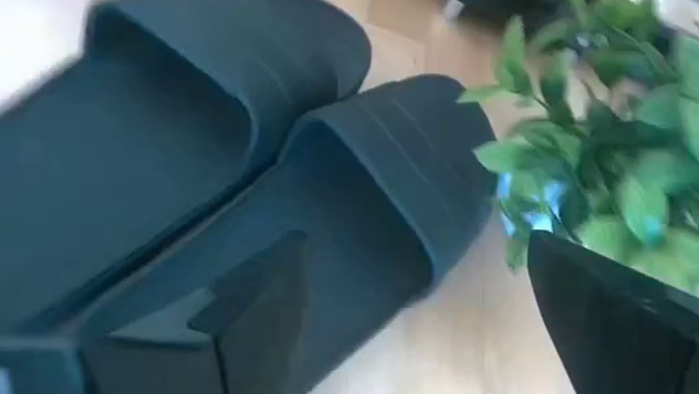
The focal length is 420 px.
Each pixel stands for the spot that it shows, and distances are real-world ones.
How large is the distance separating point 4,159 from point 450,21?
0.27m

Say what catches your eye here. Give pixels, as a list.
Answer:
- black slide (363, 226)

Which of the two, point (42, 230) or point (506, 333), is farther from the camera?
point (506, 333)

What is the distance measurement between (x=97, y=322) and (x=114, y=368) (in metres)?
0.11

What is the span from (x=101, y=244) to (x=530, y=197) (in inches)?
6.31

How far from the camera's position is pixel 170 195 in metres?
0.16

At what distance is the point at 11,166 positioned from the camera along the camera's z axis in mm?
141

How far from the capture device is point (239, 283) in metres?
0.08

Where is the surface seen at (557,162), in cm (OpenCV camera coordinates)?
(8.5, -1.4, 16.6)

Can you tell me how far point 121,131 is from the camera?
6.17 inches

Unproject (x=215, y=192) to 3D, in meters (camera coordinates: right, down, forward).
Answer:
(-0.050, -0.002, 0.163)

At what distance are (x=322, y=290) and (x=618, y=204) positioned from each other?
12.2cm

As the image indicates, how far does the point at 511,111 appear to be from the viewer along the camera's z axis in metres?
0.28

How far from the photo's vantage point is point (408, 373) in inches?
7.48

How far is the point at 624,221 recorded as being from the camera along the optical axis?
0.15 metres

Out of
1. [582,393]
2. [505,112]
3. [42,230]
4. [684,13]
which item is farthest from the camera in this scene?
[684,13]

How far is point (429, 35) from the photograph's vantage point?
0.927 feet

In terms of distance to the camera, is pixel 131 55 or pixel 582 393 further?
pixel 131 55
